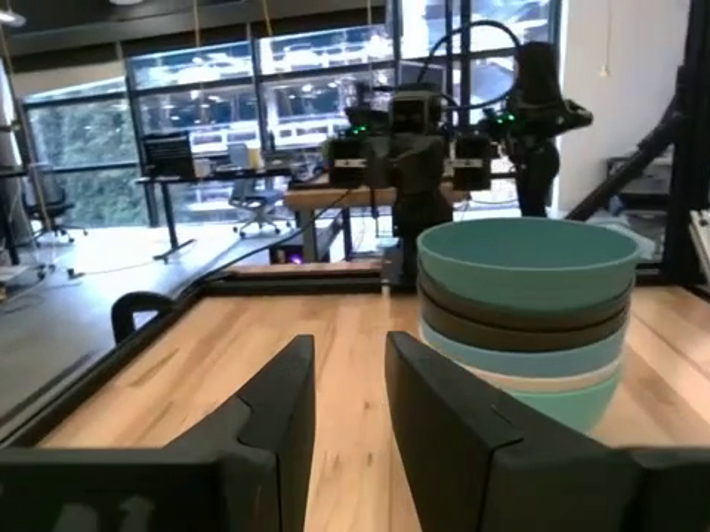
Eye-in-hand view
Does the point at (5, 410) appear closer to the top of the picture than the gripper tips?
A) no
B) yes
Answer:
A) no
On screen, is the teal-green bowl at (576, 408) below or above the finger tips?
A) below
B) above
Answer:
A) below
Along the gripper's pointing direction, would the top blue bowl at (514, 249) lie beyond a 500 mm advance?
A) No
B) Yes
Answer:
A) No
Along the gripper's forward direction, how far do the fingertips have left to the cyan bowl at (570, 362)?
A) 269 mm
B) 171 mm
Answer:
B) 171 mm
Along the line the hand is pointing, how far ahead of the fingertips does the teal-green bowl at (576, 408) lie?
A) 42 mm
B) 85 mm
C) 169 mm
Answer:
C) 169 mm
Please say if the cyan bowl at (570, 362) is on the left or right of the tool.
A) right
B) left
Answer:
A) right
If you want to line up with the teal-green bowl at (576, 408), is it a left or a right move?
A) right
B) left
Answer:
A) right
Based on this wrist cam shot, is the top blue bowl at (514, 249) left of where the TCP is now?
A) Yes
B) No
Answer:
B) No
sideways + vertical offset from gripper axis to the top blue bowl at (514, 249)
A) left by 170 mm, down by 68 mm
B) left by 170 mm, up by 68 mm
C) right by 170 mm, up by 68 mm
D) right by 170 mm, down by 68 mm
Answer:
D) right by 170 mm, down by 68 mm
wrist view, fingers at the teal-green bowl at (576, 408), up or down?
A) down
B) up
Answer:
A) down
